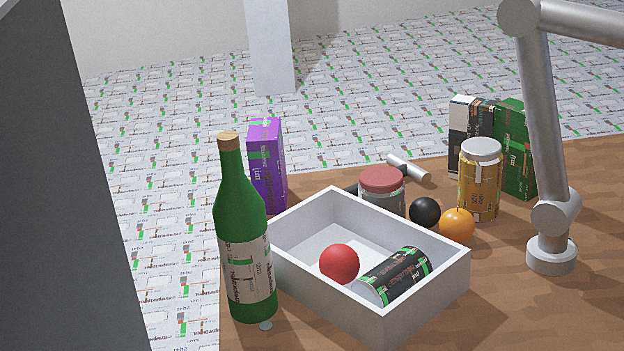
How far apart, point to point, are the jar @ <480, 177> and the box @ <267, 162>? Use mm. Return JSON.
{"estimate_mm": 375}
How far apart, point to point, are the ball @ <425, 212> and the can @ <393, 276>? Use mm. Return JSON.
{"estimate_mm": 211}
How far apart, point to point, are pixel <317, 292> and pixel <221, 230>? Use mm. Return JSON.
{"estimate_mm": 177}
How far apart, point to point, are pixel <115, 350> and pixel <301, 180>? Use mm. Return JSON.
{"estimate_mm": 489}
How far apart, point to point, are pixel <554, 209> and pixel <430, 281>? Use mm. Return JSON.
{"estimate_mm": 221}
Camera distance of the ball @ <425, 212>? Use mm. Return JSON.
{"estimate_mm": 1185}
Please compare pixel <301, 180> and the jar @ <480, 177> and say which is nearer to the camera. Return JSON.
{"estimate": "jar @ <480, 177>"}
